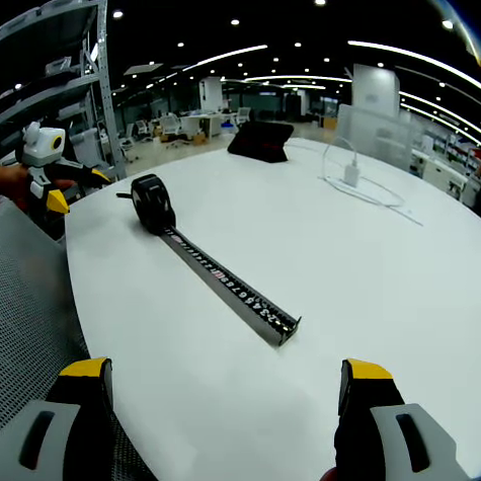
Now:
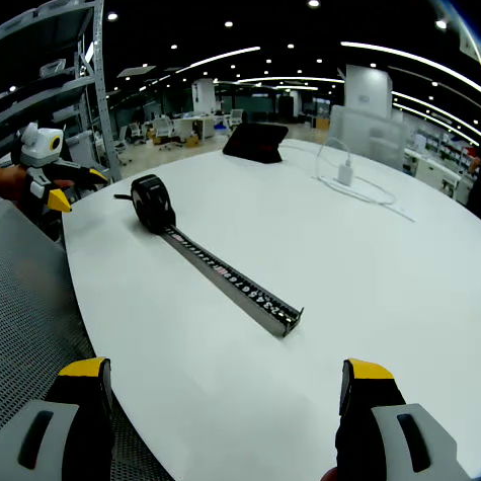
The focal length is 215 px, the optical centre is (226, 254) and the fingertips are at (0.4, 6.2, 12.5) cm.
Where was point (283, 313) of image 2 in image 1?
[280, 321]
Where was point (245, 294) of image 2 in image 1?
[242, 300]
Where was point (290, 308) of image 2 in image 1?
[287, 316]
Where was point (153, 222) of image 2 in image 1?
[152, 222]
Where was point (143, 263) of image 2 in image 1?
[143, 267]
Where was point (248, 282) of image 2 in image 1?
[245, 287]
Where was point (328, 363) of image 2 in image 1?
[327, 368]
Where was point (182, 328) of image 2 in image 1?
[178, 333]
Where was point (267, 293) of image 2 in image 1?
[265, 299]
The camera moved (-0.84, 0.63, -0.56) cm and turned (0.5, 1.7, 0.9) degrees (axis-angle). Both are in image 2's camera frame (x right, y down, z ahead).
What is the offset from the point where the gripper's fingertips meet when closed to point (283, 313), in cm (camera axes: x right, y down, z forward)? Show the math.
Same point in image 1: (280, 321)
Lens distortion: small
Corrected for the turn = (280, 321) rotated by (-0.5, -1.7, -0.9) degrees = (274, 322)
Parallax in x = 274 - 283 = -9 px, too small to triangulate
Estimated depth: about 18.3 cm
Right of the camera: about 5.1 cm
Down from the camera: about 5.3 cm
From the fingertips = (right, down, depth) - fingertips = (5.1, 5.3, 18.3) - (0.4, 6.2, 12.5) = (4.7, -0.9, 5.8) cm
Would the fingertips close on that exact spot? no
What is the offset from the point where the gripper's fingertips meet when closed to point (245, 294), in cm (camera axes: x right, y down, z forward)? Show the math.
Same point in image 1: (242, 300)
Lens distortion: small
Corrected for the turn = (242, 300) rotated by (-0.5, -1.7, -0.9) degrees = (236, 302)
Parallax in x = 236 - 245 = -9 px, too small to triangulate
Estimated depth: about 20.8 cm
Right of the camera = (x - centre x) * depth / focal length = (245 - 226) * 20.8 / 215 = 1.8 cm
Down from the camera = (y - centre y) * depth / focal length = (294 - 254) * 20.8 / 215 = 3.9 cm
From the fingertips = (right, down, depth) - fingertips = (1.8, 3.9, 20.8) - (0.4, 6.2, 12.5) = (1.4, -2.3, 8.3) cm
Would the fingertips close on that exact spot? no
